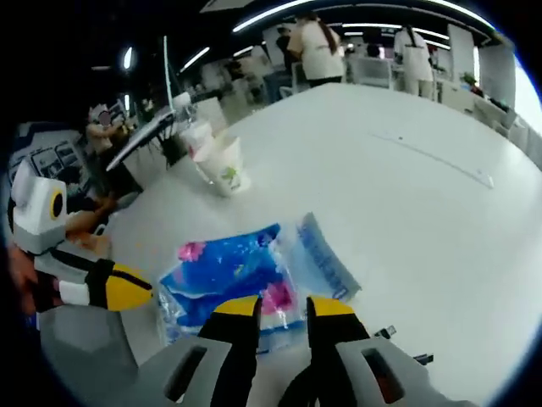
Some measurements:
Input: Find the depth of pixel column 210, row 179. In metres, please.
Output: Looking through the camera, pixel column 210, row 179 is about 0.255 m away.
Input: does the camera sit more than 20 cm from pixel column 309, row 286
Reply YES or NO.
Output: NO.
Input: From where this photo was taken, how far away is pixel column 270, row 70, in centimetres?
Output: Pixel column 270, row 70 has a depth from the camera of 247.1 cm.
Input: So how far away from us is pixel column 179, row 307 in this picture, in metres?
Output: The distance from the camera to pixel column 179, row 307 is 0.139 m.
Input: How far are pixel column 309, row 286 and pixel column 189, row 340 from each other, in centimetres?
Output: A string stretched from pixel column 309, row 286 to pixel column 189, row 340 would measure 11.8 cm.
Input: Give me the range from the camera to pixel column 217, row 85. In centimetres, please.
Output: The distance between the lens and pixel column 217, row 85 is 321.7 cm.
